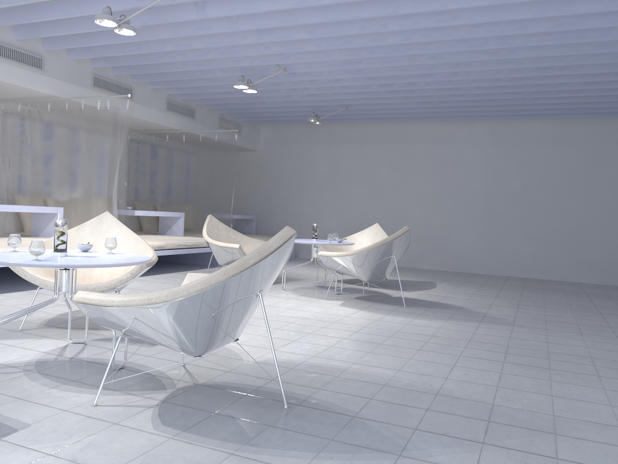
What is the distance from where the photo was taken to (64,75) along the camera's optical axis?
6124 mm

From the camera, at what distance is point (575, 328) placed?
436 centimetres

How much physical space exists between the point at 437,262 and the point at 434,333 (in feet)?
17.7

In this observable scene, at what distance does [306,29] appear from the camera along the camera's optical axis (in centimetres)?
498

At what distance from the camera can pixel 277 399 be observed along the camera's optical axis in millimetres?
2328

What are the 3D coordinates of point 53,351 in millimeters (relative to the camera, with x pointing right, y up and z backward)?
(-1377, -645, -2884)

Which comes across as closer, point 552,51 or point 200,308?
point 200,308

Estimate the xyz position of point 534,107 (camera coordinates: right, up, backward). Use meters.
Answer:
(3.13, 1.73, -7.44)

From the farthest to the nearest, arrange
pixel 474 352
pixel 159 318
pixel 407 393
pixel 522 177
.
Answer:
pixel 522 177 > pixel 474 352 > pixel 407 393 > pixel 159 318

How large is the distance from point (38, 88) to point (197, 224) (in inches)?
114

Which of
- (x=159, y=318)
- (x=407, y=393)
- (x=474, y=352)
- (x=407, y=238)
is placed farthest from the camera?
(x=407, y=238)

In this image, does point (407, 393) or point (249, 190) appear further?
point (249, 190)

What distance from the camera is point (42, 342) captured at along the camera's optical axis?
3057mm

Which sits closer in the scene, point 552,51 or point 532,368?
point 532,368

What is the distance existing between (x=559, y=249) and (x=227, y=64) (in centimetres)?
577

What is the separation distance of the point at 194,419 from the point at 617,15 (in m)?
4.42

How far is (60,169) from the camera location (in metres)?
6.01

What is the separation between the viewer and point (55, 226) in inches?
106

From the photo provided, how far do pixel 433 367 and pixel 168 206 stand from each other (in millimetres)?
5996

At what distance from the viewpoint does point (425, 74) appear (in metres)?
6.29

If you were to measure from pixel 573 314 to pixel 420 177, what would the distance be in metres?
4.50

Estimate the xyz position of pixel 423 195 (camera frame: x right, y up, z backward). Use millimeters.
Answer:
(1974, 627, -9191)

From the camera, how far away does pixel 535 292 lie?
21.8 ft
